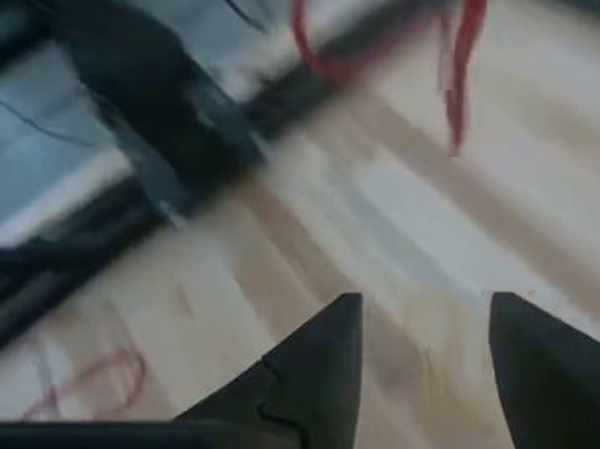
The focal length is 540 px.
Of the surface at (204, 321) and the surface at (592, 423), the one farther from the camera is the surface at (204, 321).
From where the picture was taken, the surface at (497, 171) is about 42.2 cm away.
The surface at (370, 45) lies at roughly 56.8 cm from the camera.
